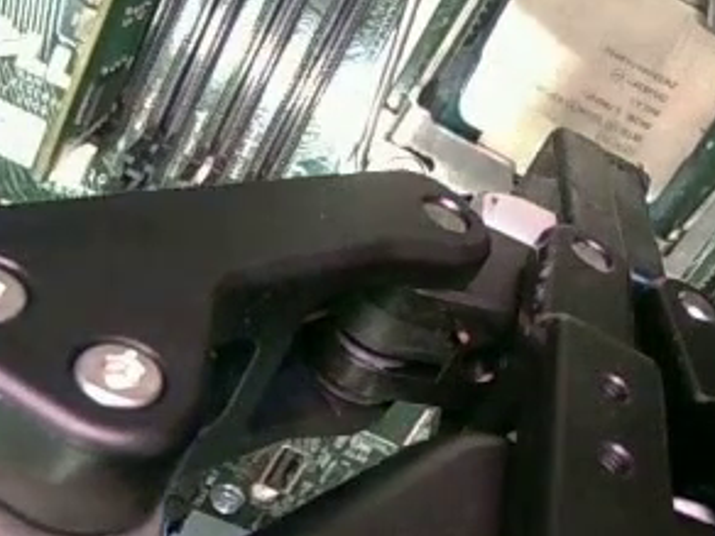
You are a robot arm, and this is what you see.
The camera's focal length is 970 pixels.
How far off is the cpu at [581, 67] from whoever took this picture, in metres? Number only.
0.174
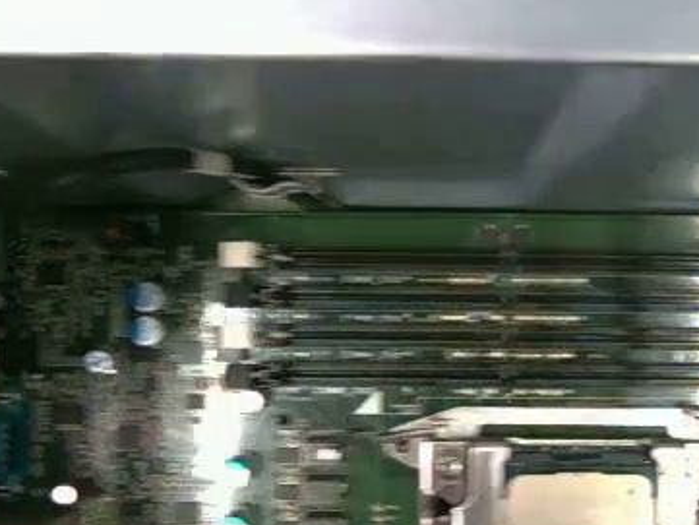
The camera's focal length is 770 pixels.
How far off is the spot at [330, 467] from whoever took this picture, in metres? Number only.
0.208
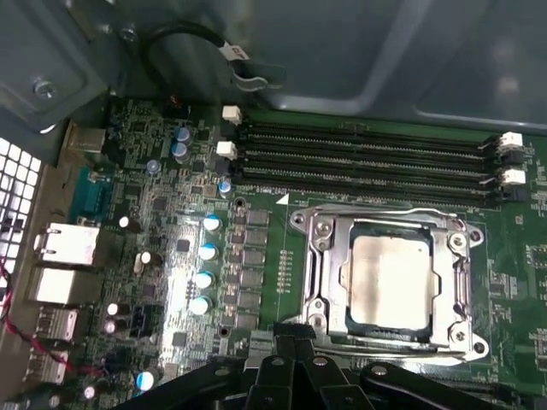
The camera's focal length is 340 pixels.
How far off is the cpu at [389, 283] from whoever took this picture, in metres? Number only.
0.169
